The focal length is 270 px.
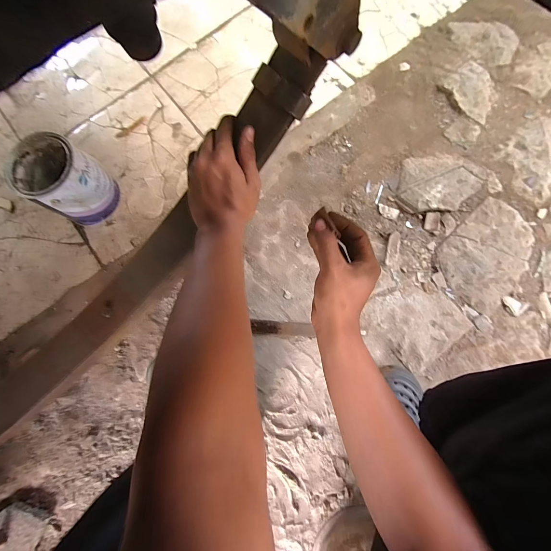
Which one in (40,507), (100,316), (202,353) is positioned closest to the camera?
(202,353)

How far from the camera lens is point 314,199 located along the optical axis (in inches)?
25.89

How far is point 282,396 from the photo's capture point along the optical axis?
58.7cm

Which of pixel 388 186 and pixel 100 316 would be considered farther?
pixel 388 186

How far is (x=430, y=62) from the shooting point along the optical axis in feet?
2.230

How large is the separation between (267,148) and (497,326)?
0.610m

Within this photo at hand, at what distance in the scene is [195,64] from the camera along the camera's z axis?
72.3 cm

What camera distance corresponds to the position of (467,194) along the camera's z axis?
633 mm

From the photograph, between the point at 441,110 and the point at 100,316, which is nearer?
the point at 100,316

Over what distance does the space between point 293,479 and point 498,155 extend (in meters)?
0.866

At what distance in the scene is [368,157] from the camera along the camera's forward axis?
0.666 m

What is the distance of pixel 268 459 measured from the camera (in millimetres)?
561

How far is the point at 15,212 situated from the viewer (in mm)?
647

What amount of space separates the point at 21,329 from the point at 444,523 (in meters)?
0.803

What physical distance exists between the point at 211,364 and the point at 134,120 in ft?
2.489

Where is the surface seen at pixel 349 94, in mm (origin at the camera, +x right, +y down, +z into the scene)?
(186, -455, 688)

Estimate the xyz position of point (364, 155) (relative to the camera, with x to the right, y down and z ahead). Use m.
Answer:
(0.217, -0.293, 0.670)

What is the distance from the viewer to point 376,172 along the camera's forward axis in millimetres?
671

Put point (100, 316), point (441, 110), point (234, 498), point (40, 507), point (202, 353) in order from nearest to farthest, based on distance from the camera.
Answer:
point (234, 498)
point (202, 353)
point (100, 316)
point (40, 507)
point (441, 110)

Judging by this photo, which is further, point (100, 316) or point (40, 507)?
point (40, 507)

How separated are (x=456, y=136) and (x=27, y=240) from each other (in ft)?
3.445

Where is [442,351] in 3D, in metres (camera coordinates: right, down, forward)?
(0.356, 0.164, 0.576)

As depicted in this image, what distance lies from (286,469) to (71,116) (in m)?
0.982
